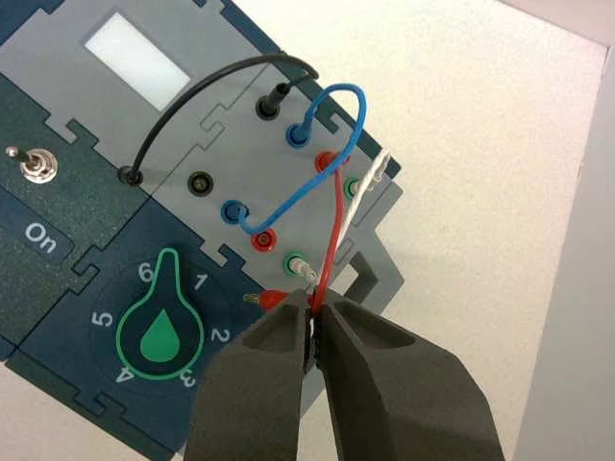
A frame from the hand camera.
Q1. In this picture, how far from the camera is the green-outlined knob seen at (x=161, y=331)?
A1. The camera is 19 centimetres from the green-outlined knob seen at (x=161, y=331).

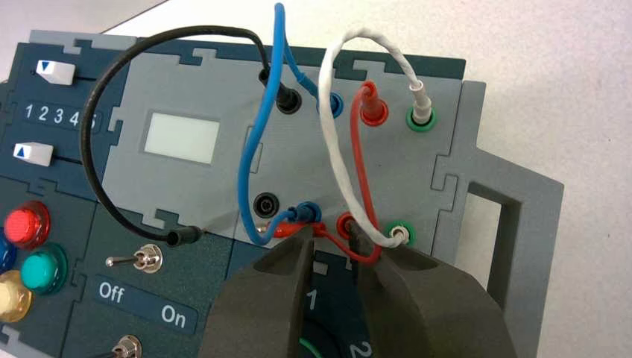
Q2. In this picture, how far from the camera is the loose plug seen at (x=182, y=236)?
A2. The camera is 14 centimetres from the loose plug seen at (x=182, y=236).

